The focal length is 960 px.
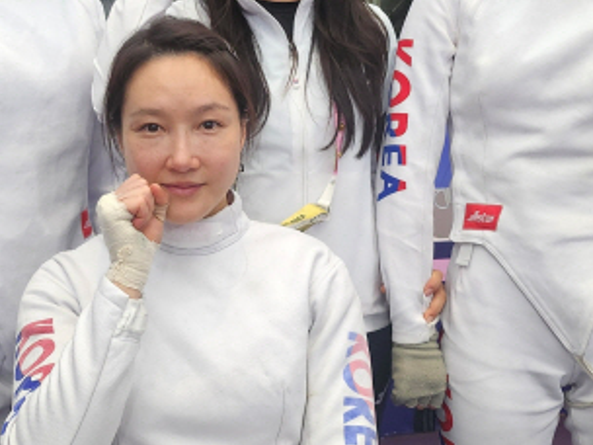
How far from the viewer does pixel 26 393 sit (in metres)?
1.27

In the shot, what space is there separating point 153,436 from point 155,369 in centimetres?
9

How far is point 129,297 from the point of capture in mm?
1219

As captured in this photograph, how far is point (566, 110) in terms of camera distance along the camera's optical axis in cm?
161

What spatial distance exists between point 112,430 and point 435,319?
26.9 inches

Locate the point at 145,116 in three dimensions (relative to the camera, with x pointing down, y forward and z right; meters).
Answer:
(-0.15, 1.31, -0.21)

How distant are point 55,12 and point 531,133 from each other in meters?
0.83

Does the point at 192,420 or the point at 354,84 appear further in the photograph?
the point at 354,84

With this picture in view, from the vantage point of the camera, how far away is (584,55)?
1.60 meters

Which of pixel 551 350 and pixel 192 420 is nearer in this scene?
pixel 192 420

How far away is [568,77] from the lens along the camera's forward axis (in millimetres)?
1604

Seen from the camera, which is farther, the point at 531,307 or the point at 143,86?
the point at 531,307

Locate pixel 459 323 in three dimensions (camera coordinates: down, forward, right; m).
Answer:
(0.17, 1.66, 0.28)

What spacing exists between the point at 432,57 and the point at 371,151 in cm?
20

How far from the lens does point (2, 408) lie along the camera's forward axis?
155 centimetres

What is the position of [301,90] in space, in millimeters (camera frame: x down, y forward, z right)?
(-234, 1686, 8)

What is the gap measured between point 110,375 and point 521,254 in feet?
2.47

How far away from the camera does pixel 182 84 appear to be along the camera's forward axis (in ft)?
4.29

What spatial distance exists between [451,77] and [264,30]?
1.14 ft

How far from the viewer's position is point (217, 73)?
1.35 m

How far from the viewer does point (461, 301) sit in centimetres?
166
